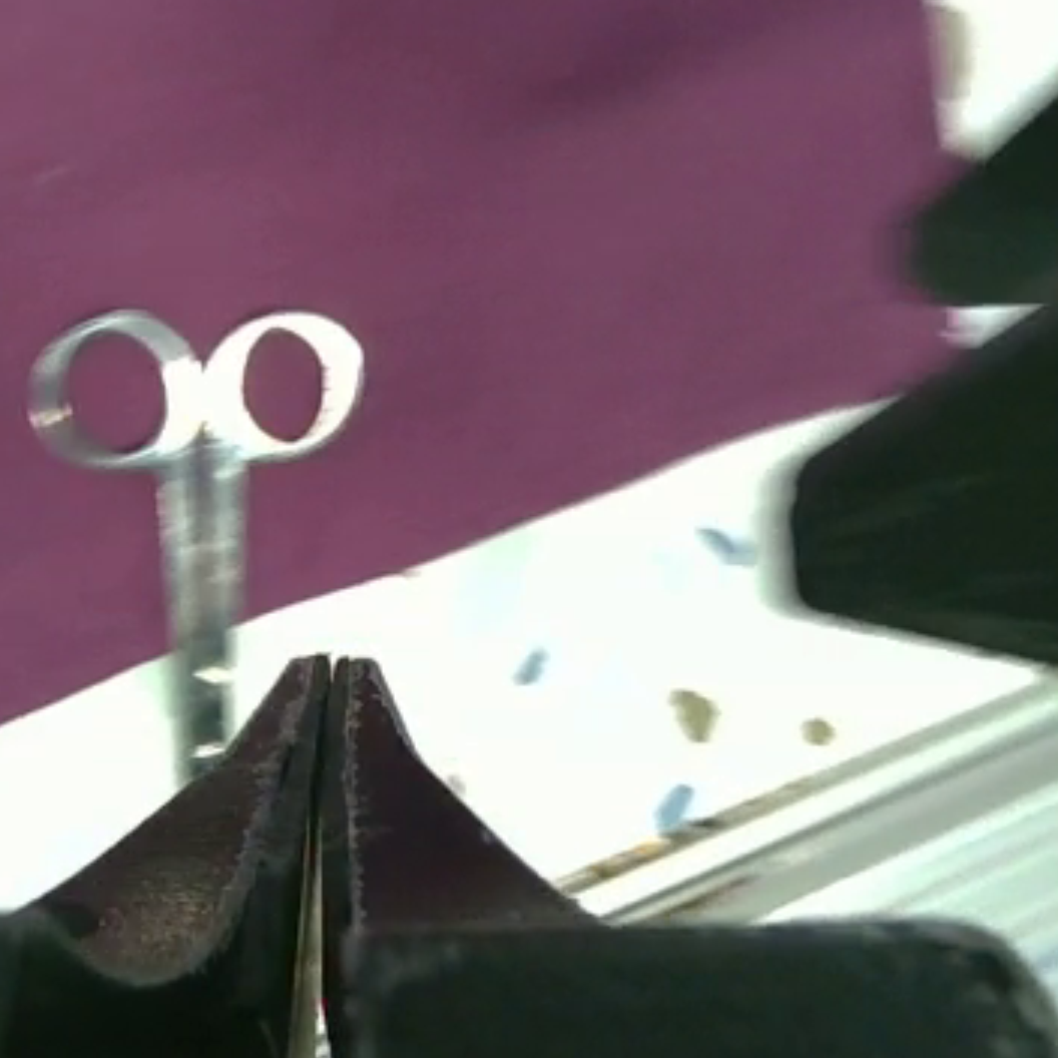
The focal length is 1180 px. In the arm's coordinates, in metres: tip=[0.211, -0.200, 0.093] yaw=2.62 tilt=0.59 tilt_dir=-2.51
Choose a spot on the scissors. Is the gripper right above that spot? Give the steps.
Scissors: at (205, 446)
Where the gripper would land: (236, 476)
Error right in the image ≈ -0.005 m
Error up in the image ≈ 0.006 m
Image right, in the arm's axes = (cos(yaw), sin(yaw)) = (cos(2.62), sin(2.62)) = (-0.867, 0.498)
Image up, in the arm's axes = (-sin(yaw), cos(yaw)) = (-0.498, -0.867)
Move = error right · image right + error up · image up = -0.005 · (-0.867, 0.498) + 0.006 · (-0.498, -0.867) = (0.001, -0.008) m
Goal = tip + move = (0.211, -0.200) + (0.001, -0.008) = (0.212, -0.208) m
Length of the move = √(0.001² + (-0.008)²) = 0.008 m
Lined up (within 0.02 m)? 0.008 < 0.02, so yes
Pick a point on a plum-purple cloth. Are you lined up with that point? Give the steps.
Plum-purple cloth: at (512, 61)
Where the gripper would land: (236, 476)
Error right in the image ≈ 0.055 m
Error up in the image ≈ 0.077 m
Image right, in the arm's axes = (cos(yaw), sin(yaw)) = (cos(2.62), sin(2.62)) = (-0.867, 0.498)
Image up, in the arm's axes = (-sin(yaw), cos(yaw)) = (-0.498, -0.867)
Move = error right · image right + error up · image up = 0.055 · (-0.867, 0.498) + 0.077 · (-0.498, -0.867) = (-0.086, -0.039) m
Goal = tip + move = (0.211, -0.200) + (-0.086, -0.039) = (0.125, -0.239) m
Length of the move = √((-0.086)² + (-0.039)²) = 0.094 m
Lined up (within 0.02 m)? 0.094 ≥ 0.02, so no
